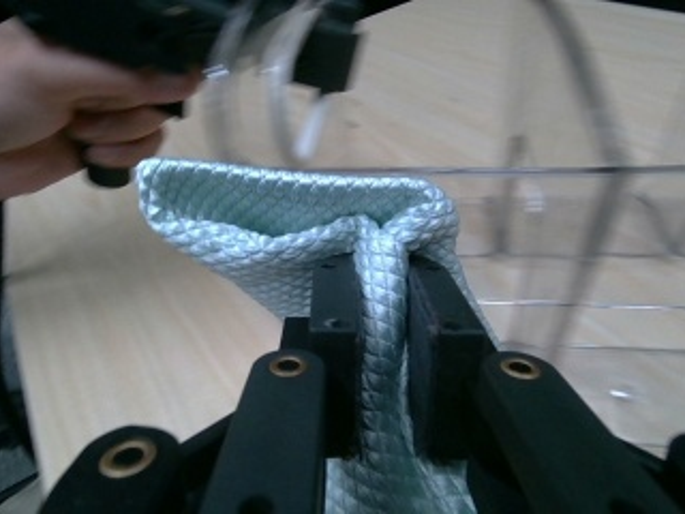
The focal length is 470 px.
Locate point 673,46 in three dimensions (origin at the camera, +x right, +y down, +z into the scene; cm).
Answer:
(28.0, -17.9, 40.0)

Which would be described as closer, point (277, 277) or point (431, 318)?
point (431, 318)

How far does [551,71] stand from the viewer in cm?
39.4

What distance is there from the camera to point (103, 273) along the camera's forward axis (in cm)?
27.6

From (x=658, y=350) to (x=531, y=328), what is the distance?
0.164 ft

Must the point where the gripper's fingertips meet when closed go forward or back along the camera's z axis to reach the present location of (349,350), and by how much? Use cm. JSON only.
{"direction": "back", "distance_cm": 3.9}

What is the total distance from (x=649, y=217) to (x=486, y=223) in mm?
85

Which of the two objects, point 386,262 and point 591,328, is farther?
point 591,328

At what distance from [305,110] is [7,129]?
0.25m

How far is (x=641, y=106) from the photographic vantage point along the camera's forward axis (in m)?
0.34

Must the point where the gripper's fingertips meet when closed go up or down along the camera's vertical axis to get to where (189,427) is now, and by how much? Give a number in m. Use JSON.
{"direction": "down", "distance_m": 0.067}

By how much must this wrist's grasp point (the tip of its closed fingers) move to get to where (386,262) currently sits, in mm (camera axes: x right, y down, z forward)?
(3, -5, -16)

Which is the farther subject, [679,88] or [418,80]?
[418,80]

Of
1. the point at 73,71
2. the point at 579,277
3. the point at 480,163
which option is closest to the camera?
the point at 73,71

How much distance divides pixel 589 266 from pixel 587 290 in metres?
0.02

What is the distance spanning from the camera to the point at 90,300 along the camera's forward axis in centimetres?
26.1

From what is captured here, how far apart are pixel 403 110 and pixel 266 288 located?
295 mm

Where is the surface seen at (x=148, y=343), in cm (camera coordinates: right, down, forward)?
(-9.9, 4.4, 23.4)

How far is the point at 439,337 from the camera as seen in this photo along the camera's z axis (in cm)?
7.2

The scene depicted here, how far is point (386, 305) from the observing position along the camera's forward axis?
0.303 ft

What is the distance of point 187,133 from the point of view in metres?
0.39

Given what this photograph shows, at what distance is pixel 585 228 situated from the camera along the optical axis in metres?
0.26

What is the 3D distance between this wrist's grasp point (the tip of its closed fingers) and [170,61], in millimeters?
109

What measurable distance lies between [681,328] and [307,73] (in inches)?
7.59

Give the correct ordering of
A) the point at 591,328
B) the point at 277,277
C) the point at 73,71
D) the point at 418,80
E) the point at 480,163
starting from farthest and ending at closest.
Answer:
the point at 418,80
the point at 480,163
the point at 591,328
the point at 73,71
the point at 277,277

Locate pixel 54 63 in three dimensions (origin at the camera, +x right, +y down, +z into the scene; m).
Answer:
(-0.106, -0.071, 0.166)

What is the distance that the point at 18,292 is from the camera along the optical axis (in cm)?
27.4
